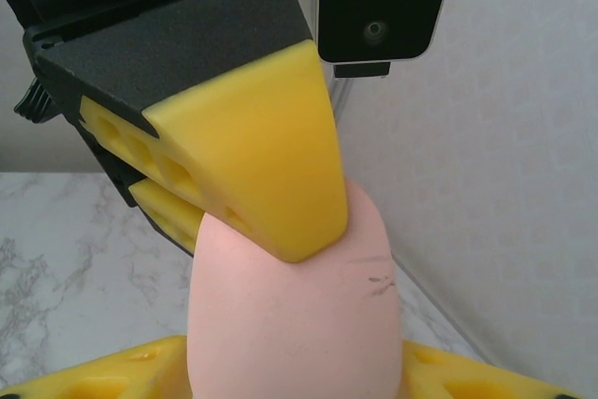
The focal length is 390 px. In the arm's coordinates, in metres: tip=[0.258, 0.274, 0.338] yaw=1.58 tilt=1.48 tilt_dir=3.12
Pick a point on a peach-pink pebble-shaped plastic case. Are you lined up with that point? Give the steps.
Peach-pink pebble-shaped plastic case: at (296, 342)
Where the gripper would land if lowered vertically: (287, 354)
Error right in the picture ≈ -0.004 m
Error up in the picture ≈ -0.013 m (measured in the arm's xy plane; from this camera angle, the point appears above the landing spot)
Picture right, in the arm's axes = (cos(yaw), sin(yaw)) = (cos(1.58), sin(1.58)) = (-0.009, 1.000)
Picture up, in the arm's axes = (-sin(yaw), cos(yaw)) = (-1.000, -0.009)
Move = error right × picture right + error up × picture up = -0.004 × (-0.009, 1.000) + (-0.013) × (-1.000, -0.009) = (0.013, -0.004) m
New position = tip + move = (0.258, 0.274) + (0.013, -0.004) = (0.271, 0.270) m
Distance to move = √(0.013² + (-0.004)²) = 0.014 m
Lined up (within 0.02 m)? 0.014 < 0.02, so yes
